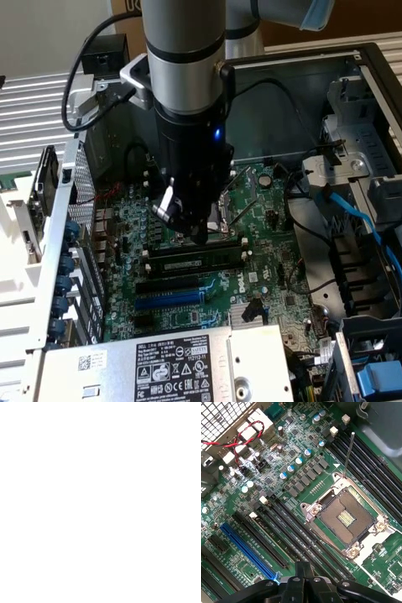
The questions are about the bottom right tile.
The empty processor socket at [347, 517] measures 6.9 cm across.
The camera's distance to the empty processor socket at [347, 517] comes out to 20.9 cm.
